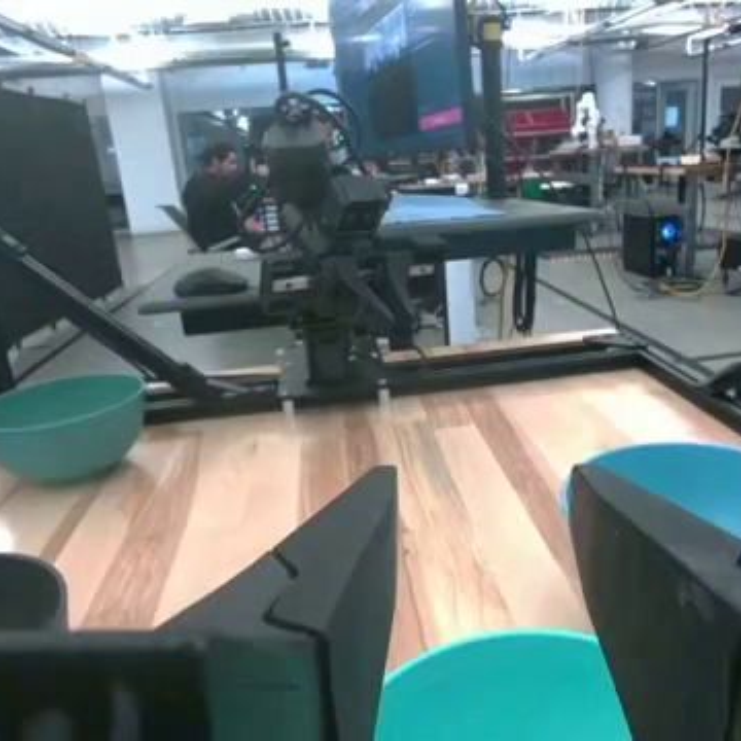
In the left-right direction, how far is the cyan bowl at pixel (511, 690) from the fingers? 2.7 cm to the right
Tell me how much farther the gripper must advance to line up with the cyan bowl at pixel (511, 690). 11.7 cm
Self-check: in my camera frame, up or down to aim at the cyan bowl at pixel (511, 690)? Down
